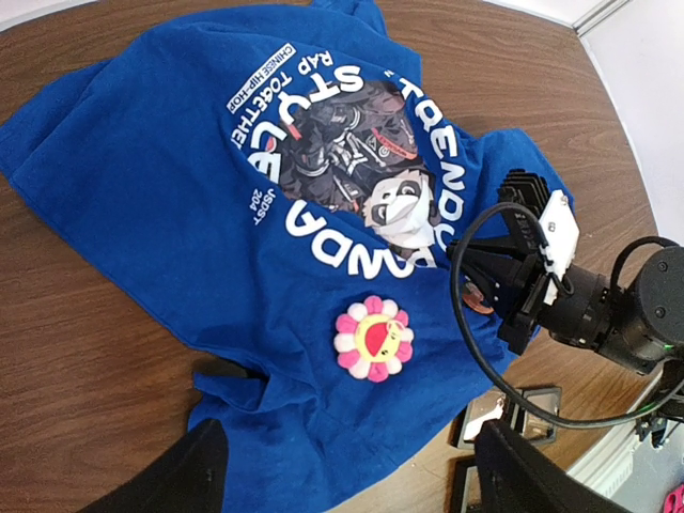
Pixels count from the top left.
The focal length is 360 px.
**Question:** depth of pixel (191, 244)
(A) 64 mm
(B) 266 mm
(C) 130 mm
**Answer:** (B)

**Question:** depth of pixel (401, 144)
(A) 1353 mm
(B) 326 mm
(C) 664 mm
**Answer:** (B)

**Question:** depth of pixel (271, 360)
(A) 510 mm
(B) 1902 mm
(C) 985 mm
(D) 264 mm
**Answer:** (D)

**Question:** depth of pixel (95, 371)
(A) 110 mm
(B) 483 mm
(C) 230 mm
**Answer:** (C)

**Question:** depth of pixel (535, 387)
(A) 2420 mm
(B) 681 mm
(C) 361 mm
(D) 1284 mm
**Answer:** (C)

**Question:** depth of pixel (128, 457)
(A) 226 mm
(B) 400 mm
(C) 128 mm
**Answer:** (A)

